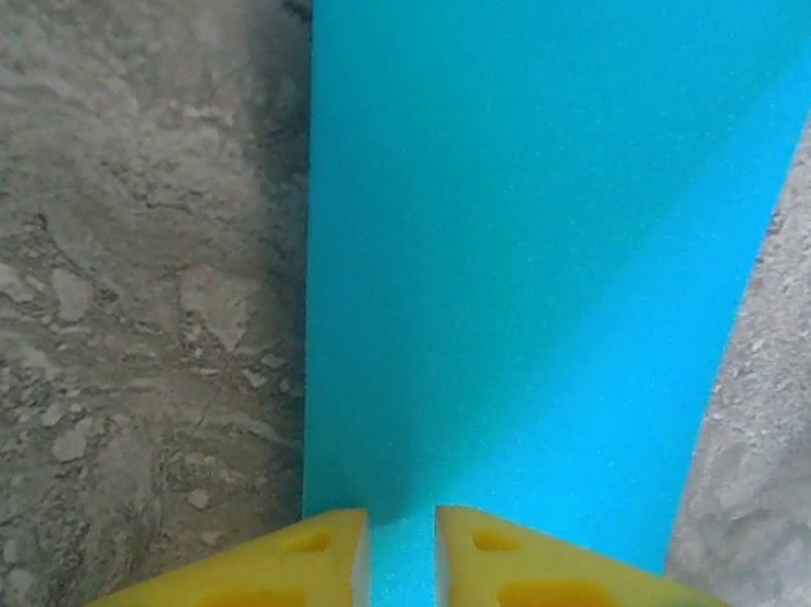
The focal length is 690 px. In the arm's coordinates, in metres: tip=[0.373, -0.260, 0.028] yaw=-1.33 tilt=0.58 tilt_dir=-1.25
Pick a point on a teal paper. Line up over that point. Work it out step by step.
Teal paper: at (553, 145)
Spot straight below the gripper: (368, 512)
Gap right in the image ~ 0.028 m
Gap up in the image ~ 0.050 m
Image right, in the arm's axes = (cos(yaw), sin(yaw)) = (cos(-1.33), sin(-1.33)) = (0.238, -0.971)
Image up, in the arm's axes = (-sin(yaw), cos(yaw)) = (0.971, 0.238)
Move = gap right * image right + gap up * image up = 0.028 * (0.238, -0.971) + 0.050 * (0.971, 0.238) = (0.055, -0.015) m
Target = tip + move = (0.373, -0.260) + (0.055, -0.015) = (0.428, -0.275) m
Length of the move = sqrt(0.055**2 + (-0.015)**2) = 0.057 m
Lined up to begin with (within 0.02 m)? 0.057 >= 0.02, so no
